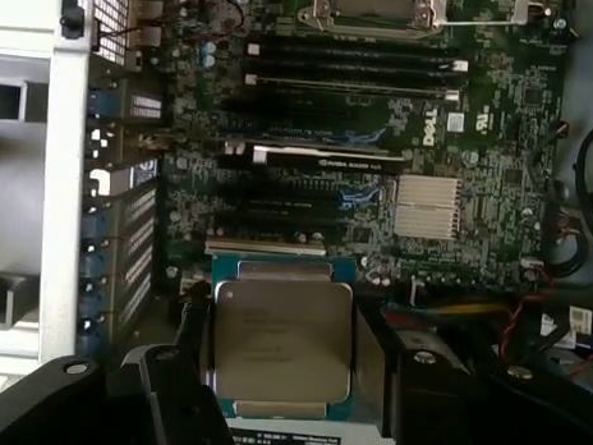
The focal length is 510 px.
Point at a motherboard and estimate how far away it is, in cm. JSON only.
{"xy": [358, 51], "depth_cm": 35.9}
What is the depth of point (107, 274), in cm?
26.4
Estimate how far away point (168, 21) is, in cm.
35.6
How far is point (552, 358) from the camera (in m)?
0.316
